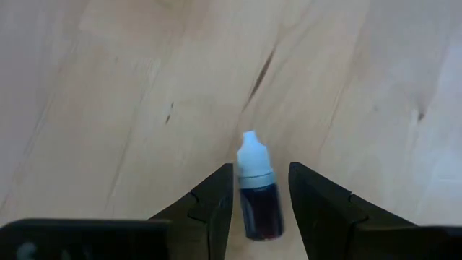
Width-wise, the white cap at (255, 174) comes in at 0.015 meters.
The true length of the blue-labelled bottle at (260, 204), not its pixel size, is 0.051 meters.
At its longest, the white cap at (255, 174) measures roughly 0.028 meters.
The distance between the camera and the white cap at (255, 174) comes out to 0.108 meters.
